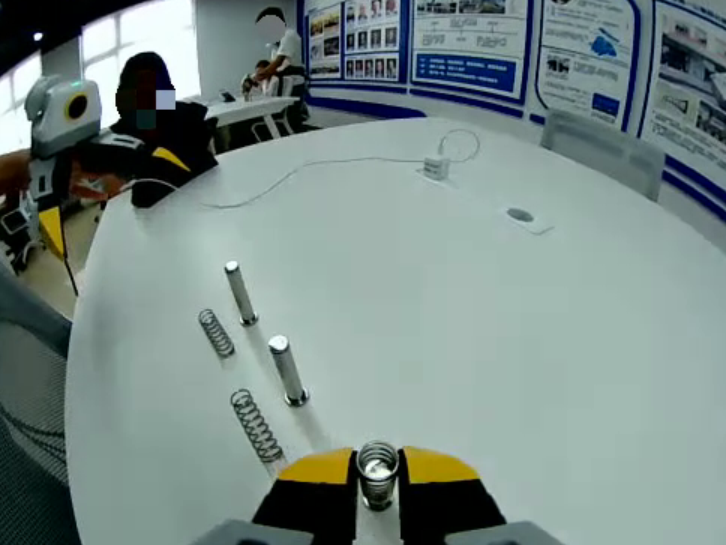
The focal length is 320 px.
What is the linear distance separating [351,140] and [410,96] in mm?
2380

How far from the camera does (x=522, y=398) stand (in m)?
0.19

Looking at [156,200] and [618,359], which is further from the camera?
[156,200]

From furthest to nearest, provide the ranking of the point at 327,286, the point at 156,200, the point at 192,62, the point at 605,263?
the point at 192,62
the point at 156,200
the point at 605,263
the point at 327,286

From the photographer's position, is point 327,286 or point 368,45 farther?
point 368,45

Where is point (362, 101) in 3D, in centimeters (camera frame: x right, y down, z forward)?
(-3.2, -198.1, 327.7)

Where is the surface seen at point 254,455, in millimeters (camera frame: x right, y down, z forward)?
(-70, 112, 164)

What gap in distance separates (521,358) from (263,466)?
0.20 metres

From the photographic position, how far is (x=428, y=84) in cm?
242.5

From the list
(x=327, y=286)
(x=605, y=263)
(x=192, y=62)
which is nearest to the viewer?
(x=327, y=286)

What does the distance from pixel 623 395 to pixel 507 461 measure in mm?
126

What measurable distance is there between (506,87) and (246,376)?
2.44 m

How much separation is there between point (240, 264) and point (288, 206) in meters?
0.14

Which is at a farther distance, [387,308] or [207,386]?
[387,308]

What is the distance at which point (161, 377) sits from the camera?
209mm

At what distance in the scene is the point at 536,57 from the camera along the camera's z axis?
1527 mm

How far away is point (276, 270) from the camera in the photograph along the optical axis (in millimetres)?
318

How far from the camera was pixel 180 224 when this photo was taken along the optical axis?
16.75 inches

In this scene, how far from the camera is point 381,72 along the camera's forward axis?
2813 millimetres

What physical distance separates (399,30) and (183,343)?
3200 millimetres

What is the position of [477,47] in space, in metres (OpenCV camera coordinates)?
(0.826, -1.740, 1.841)

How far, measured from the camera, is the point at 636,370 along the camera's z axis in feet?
0.63

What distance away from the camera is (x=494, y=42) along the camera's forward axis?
1716mm
